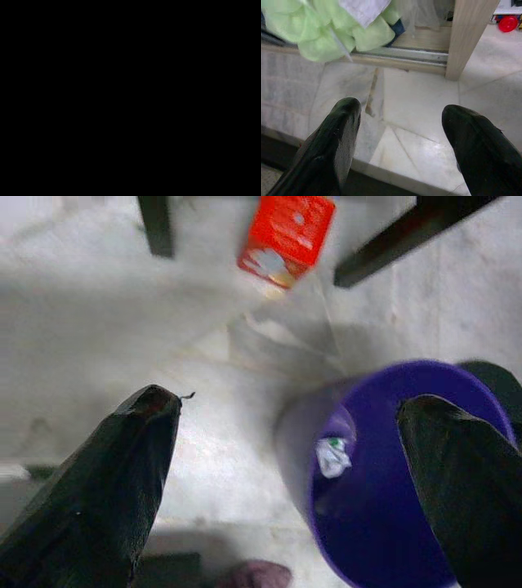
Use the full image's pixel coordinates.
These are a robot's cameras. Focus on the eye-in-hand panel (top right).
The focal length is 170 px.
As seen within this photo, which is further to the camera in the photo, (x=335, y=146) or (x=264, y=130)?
(x=264, y=130)

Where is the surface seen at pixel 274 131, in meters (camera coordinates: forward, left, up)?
(0.908, 0.654, -0.184)

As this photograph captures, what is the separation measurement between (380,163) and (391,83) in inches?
13.50

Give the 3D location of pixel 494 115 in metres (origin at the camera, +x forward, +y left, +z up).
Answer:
(0.617, -0.382, -0.064)

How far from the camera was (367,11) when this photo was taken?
311 mm

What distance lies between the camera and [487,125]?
0.068m

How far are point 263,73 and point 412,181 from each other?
96.4 cm

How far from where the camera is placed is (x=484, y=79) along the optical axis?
628mm

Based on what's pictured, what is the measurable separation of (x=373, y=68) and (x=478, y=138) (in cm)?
68.6

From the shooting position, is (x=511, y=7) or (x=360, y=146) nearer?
(x=511, y=7)

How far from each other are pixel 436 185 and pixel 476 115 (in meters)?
0.650

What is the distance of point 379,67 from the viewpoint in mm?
717

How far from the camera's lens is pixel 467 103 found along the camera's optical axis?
63.9cm

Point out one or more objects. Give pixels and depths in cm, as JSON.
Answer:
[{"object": "small red ball", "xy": [507, 22], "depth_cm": 59.2}, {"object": "wooden post", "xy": [470, 37], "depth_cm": 28.7}]

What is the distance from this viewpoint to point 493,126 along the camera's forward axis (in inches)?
2.74

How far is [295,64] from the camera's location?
2.799 ft

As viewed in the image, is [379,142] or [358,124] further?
[379,142]

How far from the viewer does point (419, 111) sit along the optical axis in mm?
660
